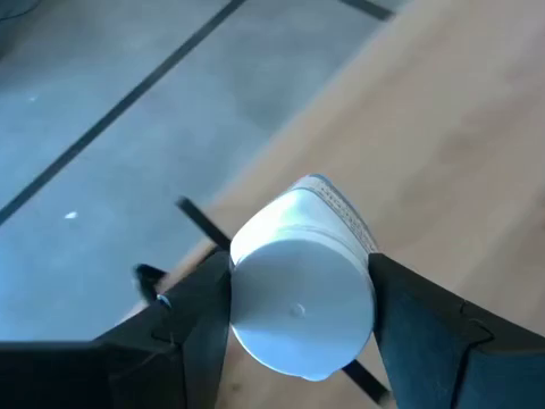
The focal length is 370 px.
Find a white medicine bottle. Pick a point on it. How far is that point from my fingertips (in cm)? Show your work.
Where the fingertips would meet: pixel (306, 272), depth ≈ 11.0 cm
White medicine bottle: pixel (303, 289), depth ≈ 9.3 cm
Ahead = object depth - fingertip depth = 9.3 - 11.0 = -1.7 cm
Right of the fingertips ≈ -0.2 cm
Down from the fingertips ≈ 0.1 cm
Straight-line distance = √(ahead² + right² + down²) = √((-1.7)² + (-0.2)² + 0.1²) = 1.7 cm
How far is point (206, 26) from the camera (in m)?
1.839
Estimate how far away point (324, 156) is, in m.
0.315
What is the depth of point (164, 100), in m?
1.719
